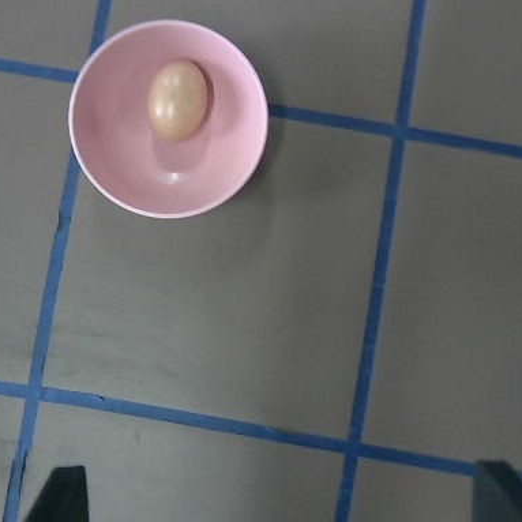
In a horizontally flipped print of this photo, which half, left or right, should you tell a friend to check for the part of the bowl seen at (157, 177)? right
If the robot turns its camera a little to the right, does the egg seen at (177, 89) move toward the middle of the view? no
